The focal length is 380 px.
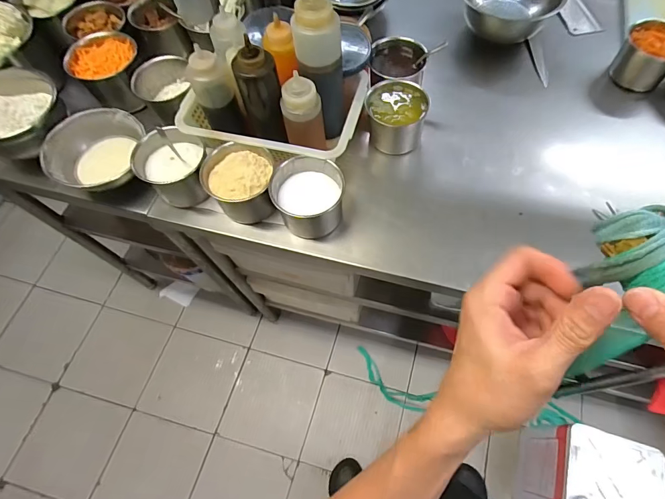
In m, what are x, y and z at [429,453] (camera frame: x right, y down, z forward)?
(0.066, 0.137, 0.251)

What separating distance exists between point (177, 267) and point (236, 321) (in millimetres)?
444

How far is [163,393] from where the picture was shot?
1.43 m

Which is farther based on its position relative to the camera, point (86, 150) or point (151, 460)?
point (151, 460)

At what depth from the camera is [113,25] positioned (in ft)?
2.92

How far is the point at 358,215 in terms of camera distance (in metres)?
0.71

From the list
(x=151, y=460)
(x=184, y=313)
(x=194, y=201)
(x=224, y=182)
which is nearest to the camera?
(x=224, y=182)

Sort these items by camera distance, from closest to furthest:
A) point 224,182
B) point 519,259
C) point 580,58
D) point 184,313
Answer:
point 519,259, point 224,182, point 580,58, point 184,313

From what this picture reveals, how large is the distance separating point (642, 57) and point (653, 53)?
0.02 meters

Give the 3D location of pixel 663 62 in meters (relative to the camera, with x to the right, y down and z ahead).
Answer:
(0.679, -0.383, 0.721)

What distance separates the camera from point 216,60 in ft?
2.09

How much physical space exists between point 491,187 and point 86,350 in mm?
1662

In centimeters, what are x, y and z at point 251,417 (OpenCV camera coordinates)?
(-27.7, 58.8, 137.2)

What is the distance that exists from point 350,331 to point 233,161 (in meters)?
0.94

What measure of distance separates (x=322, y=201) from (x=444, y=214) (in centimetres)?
22.3

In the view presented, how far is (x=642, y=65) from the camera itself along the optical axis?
737 mm

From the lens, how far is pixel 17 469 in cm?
139.0

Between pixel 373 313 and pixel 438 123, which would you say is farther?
pixel 373 313

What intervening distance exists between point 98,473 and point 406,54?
1.55m

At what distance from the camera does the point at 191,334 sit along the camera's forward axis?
1516 mm

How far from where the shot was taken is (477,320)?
0.23 m

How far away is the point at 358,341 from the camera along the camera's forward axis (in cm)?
142.8

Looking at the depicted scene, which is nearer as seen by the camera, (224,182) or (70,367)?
(224,182)
